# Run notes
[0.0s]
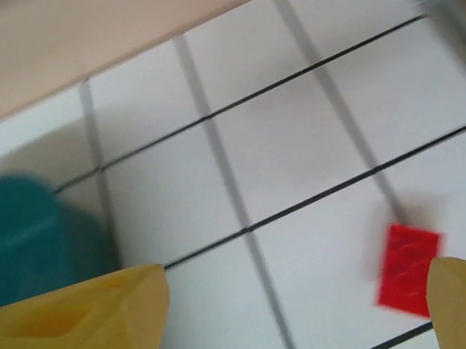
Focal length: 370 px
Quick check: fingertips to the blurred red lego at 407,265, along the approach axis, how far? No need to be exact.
Along the gripper's pointing direction, the blurred red lego at 407,265 lies ahead of the fingertips by 95 millimeters.

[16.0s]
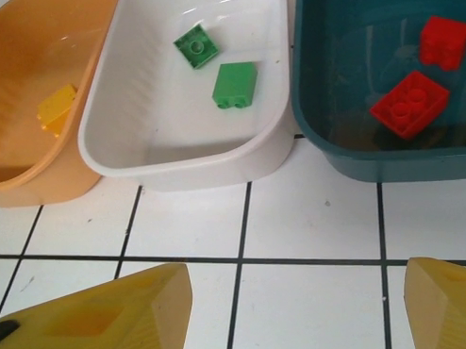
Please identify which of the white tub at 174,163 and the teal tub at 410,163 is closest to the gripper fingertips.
Between the white tub at 174,163 and the teal tub at 410,163, my fingertips are closest to the teal tub.

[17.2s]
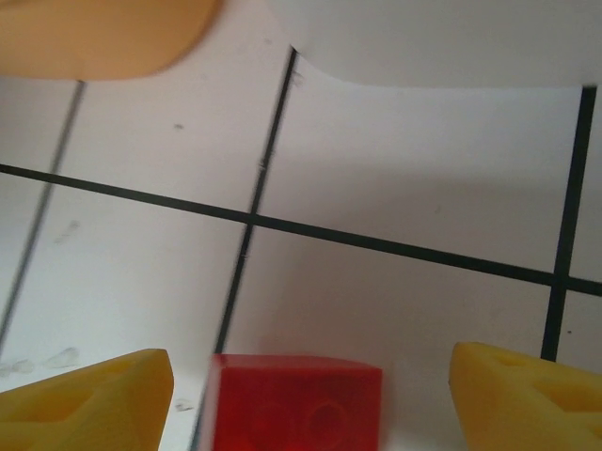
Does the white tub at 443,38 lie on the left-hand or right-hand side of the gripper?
Measured against the claw, the white tub at 443,38 lies right.

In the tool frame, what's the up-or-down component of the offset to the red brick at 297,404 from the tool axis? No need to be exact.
Measured in the wrist cam image, the red brick at 297,404's vertical distance from the end effector's aim line is 15 millimeters down.

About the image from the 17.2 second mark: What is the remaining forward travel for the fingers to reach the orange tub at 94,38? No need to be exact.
The orange tub at 94,38 lies ahead of the gripper tips, along the gripper axis, by 72 millimeters.

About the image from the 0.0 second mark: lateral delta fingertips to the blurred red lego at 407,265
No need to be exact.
Compared with the fingertips, the blurred red lego at 407,265 sits off to the side by 68 millimeters right.

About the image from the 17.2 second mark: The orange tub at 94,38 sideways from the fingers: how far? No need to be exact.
With respect to the gripper tips, the lateral displacement of the orange tub at 94,38 is 72 millimeters left.

